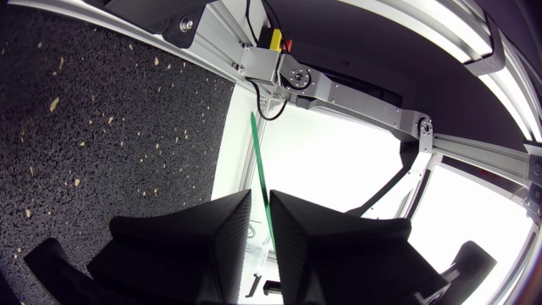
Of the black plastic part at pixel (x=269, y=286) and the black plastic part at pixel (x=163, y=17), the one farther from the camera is the black plastic part at pixel (x=269, y=286).
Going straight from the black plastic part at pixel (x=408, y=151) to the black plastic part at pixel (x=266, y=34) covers 459mm.
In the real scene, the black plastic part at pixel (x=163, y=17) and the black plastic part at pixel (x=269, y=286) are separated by 349mm, point to point.
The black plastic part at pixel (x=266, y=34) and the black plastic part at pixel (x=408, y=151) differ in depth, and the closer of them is the black plastic part at pixel (x=408, y=151).
